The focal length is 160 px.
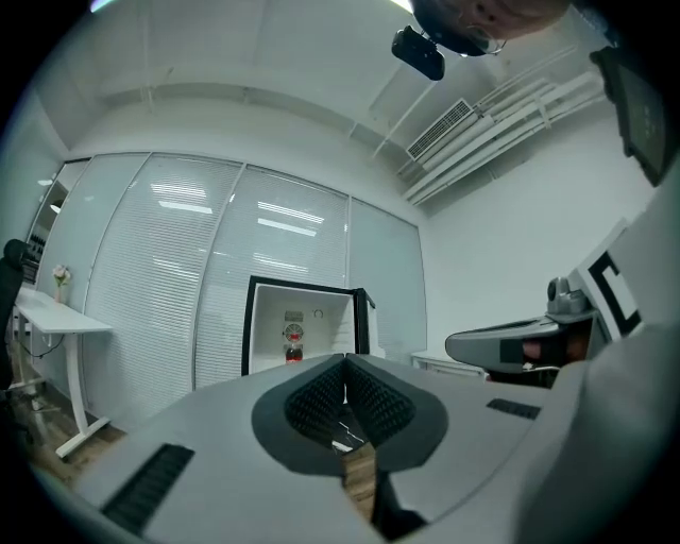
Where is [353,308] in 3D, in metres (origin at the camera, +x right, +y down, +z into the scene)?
(0.040, 0.143, 0.634)

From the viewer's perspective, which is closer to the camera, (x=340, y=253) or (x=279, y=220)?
(x=279, y=220)

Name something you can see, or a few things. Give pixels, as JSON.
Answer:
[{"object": "bottle", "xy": [293, 342]}]

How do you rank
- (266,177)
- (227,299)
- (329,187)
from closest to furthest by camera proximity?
(227,299) → (266,177) → (329,187)

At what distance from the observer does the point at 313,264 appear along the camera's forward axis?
1.269 meters

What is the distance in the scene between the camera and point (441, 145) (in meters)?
1.322

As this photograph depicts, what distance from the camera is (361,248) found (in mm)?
1535

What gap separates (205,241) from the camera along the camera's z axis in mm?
912

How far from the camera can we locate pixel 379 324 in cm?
142.0

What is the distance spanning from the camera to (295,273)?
1.182m

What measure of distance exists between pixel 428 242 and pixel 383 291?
1.173 metres

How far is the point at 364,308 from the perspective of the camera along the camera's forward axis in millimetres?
616

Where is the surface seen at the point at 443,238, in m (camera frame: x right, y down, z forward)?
(1.366, -0.474, 1.951)

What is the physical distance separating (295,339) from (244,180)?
1.380m

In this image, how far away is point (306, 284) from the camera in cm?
56.6

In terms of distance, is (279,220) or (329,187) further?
(329,187)

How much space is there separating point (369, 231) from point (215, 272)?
4.657 feet

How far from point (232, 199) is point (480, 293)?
100.17 inches
